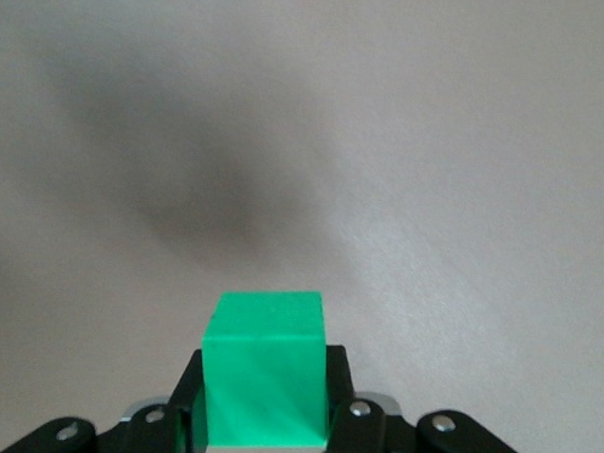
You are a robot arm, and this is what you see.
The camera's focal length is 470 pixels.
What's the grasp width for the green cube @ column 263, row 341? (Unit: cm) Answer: 3.4 cm
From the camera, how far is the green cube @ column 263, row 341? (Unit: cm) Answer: 13.3 cm
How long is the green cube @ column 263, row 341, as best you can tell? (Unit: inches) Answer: 1.9 in
